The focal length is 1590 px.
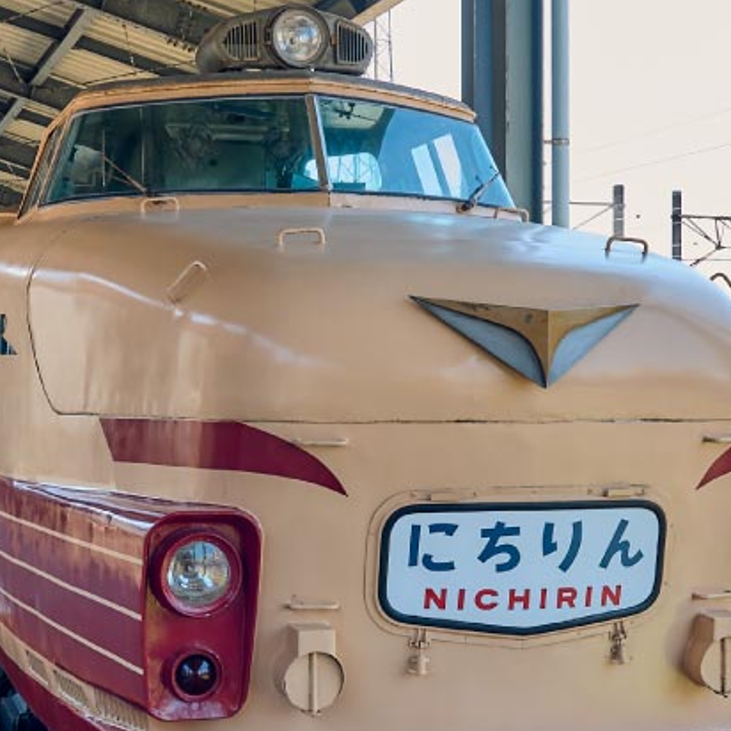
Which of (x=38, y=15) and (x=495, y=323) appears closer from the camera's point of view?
(x=495, y=323)

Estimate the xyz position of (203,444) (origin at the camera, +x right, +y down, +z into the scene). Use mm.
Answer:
(-403, 197, 3959)

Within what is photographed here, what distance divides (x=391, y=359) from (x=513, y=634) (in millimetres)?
770

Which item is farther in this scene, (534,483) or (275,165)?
(275,165)

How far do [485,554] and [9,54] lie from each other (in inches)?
644

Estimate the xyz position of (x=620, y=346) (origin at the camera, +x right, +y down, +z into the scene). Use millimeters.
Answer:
(667, -48, 4158)

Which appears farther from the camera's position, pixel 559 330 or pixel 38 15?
pixel 38 15

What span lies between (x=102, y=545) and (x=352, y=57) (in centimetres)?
314

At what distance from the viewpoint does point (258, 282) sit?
4034 millimetres

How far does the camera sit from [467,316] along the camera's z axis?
4043 millimetres

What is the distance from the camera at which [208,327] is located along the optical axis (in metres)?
4.02

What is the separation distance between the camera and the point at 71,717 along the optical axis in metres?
4.48

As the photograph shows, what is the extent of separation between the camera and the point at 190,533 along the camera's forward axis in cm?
378

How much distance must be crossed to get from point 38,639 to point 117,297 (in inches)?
43.1

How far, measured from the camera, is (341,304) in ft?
13.1

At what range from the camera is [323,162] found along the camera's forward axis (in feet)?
18.7

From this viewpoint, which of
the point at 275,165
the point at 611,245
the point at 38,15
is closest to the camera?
the point at 611,245

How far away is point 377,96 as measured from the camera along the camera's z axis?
609 cm

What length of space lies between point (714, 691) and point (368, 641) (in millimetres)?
1001

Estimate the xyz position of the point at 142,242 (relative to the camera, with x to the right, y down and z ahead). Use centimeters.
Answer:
(-63, -35, 452)

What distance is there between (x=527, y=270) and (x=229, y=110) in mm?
2094

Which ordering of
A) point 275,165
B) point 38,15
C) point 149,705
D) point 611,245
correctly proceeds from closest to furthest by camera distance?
point 149,705 → point 611,245 → point 275,165 → point 38,15

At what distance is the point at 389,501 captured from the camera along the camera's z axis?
156 inches
